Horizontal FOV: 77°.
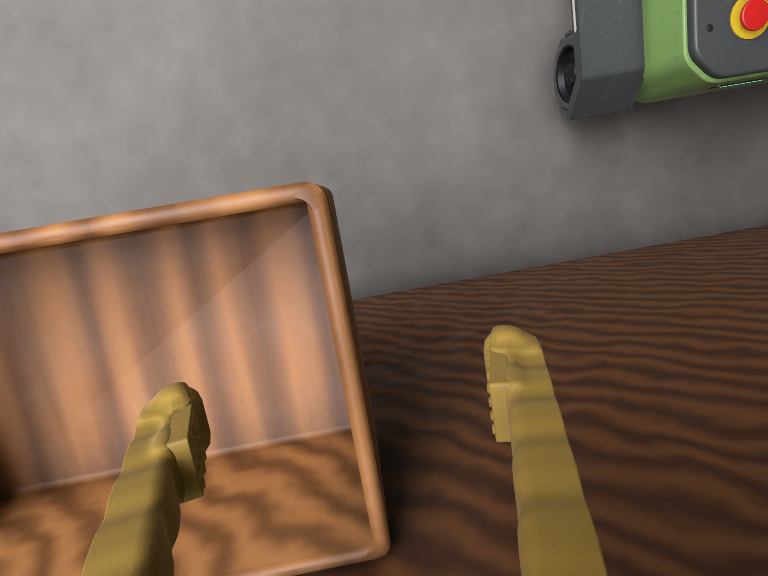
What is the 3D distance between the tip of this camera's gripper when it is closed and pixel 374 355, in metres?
0.350

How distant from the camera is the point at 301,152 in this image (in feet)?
2.512

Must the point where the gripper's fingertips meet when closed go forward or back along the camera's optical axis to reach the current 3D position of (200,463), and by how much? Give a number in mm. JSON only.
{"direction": "back", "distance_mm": 29}

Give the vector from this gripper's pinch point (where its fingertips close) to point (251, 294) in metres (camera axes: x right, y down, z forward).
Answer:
(-0.076, -0.030, 0.154)

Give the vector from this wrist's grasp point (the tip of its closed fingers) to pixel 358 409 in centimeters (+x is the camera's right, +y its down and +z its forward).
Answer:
(0.2, 2.0, 4.5)

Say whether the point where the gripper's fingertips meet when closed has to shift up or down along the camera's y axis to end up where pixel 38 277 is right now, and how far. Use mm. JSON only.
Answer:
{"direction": "up", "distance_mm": 41}

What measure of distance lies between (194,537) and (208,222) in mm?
184

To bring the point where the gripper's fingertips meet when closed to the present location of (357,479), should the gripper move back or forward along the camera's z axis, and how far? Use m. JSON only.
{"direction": "forward", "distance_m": 0.116}

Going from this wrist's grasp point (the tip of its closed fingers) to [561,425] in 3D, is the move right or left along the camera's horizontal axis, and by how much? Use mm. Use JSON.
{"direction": "right", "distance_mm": 53}

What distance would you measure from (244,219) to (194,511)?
0.587 ft

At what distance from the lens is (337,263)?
0.668 feet

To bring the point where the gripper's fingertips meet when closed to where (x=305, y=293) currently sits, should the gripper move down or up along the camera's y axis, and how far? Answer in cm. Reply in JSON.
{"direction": "up", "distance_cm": 3.1}

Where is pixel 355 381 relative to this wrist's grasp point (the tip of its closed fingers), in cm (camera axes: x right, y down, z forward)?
(0.0, 0.7, 4.3)

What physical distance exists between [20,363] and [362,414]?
25.4 cm

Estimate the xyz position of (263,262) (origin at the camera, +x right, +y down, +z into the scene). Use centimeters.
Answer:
(-8.0, -1.7, 32.0)

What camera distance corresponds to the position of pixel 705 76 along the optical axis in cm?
57.2

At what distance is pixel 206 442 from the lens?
15.9 cm

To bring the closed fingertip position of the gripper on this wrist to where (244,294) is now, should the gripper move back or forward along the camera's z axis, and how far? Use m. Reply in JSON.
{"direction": "forward", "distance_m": 0.153}

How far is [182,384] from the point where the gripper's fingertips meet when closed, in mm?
54

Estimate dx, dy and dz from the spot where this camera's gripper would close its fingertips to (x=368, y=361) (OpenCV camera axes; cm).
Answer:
(-0.3, 4.2, 33.3)
